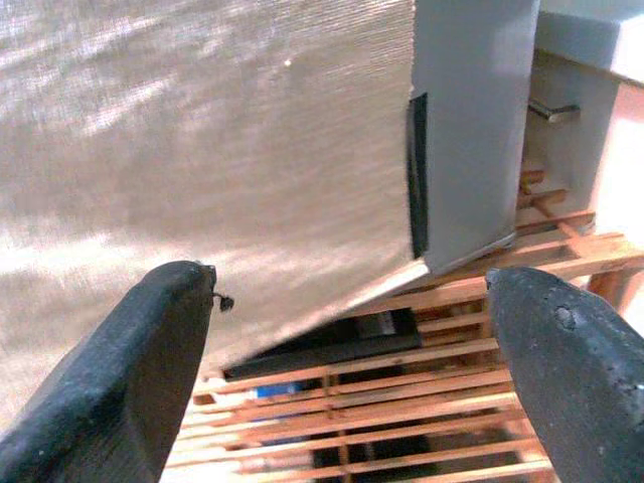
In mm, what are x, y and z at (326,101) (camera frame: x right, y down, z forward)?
(2, -76, 229)

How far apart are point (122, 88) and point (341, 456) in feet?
2.119

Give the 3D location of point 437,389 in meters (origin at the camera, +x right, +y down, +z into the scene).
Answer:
(0.143, 0.191, 0.512)

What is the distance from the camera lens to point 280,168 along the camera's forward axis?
240mm

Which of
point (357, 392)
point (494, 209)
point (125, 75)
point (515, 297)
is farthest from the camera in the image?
point (357, 392)

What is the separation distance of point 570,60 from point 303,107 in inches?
12.79

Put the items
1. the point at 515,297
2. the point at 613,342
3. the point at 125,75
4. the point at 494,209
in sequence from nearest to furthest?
the point at 613,342
the point at 515,297
the point at 125,75
the point at 494,209

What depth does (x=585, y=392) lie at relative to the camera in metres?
0.066

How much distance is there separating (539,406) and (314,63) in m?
0.189

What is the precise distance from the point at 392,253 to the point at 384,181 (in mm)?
64

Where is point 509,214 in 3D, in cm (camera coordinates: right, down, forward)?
(16.2, -2.0, 35.4)

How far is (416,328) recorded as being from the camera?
1.732 ft

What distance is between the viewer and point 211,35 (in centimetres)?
19.0

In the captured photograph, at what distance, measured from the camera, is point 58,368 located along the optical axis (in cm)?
5.9

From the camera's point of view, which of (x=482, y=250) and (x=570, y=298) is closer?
(x=570, y=298)

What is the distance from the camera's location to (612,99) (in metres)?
0.358

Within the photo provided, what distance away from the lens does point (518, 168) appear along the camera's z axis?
0.332 m

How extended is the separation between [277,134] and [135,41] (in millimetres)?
80

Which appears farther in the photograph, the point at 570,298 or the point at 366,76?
the point at 366,76

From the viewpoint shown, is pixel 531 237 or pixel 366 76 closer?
pixel 366 76

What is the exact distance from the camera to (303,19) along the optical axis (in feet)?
0.658

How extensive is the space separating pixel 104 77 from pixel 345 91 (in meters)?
0.122

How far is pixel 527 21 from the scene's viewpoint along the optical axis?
26.0 centimetres
